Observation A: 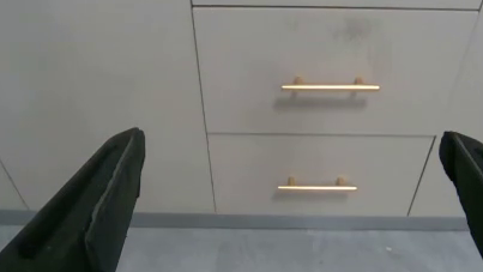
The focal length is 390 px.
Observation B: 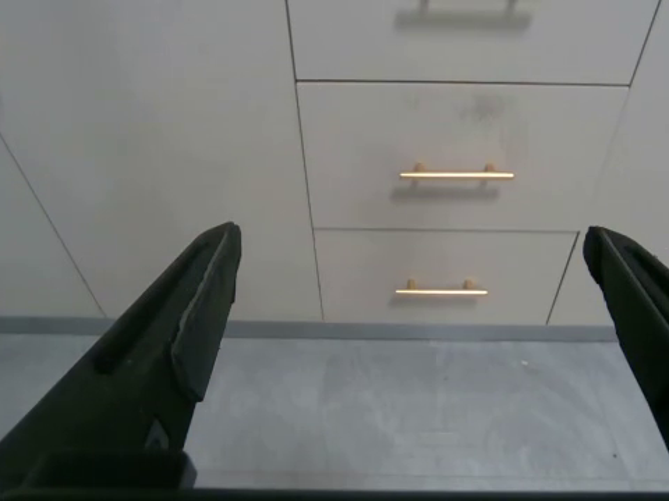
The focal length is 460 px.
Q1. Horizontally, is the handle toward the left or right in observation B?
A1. Right.

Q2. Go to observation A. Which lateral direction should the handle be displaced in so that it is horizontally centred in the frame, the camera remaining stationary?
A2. Left.

